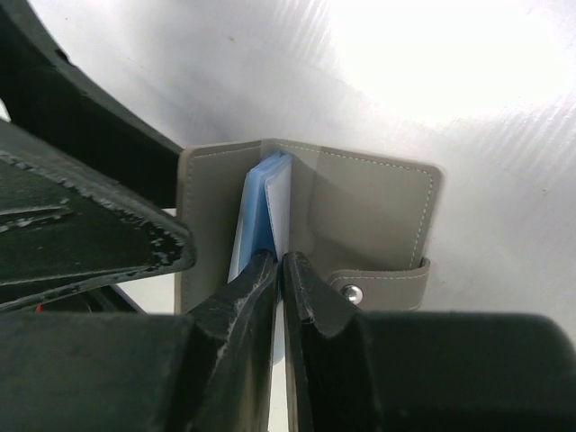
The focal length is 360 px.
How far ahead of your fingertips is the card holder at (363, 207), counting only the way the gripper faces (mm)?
Around 33 mm.
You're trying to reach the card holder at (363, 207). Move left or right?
Right.
